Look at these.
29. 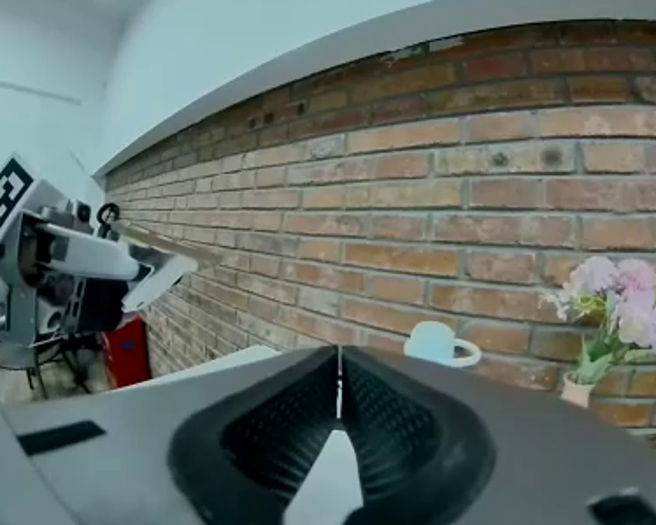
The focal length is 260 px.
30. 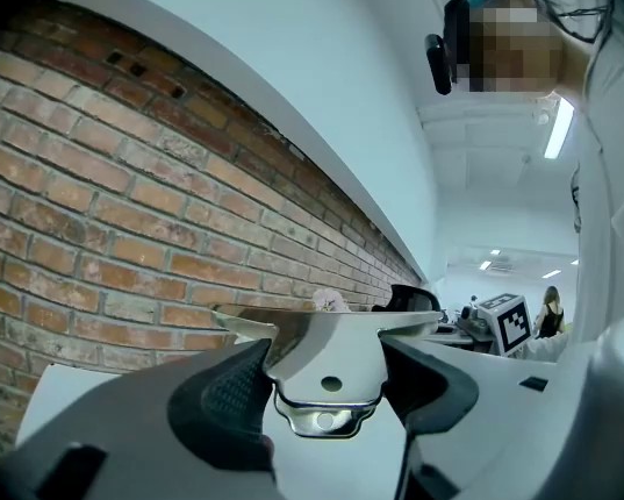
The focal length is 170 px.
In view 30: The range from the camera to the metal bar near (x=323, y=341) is 8 cm.
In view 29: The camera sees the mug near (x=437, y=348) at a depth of 37 cm.
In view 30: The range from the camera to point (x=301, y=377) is 7 cm.
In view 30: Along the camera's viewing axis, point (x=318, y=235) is 64 cm out.
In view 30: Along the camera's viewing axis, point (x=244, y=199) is 43 cm out.
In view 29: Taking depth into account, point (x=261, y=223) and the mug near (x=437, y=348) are 51 cm apart.
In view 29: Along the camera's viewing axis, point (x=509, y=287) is 37 cm out.
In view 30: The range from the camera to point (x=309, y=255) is 61 cm.
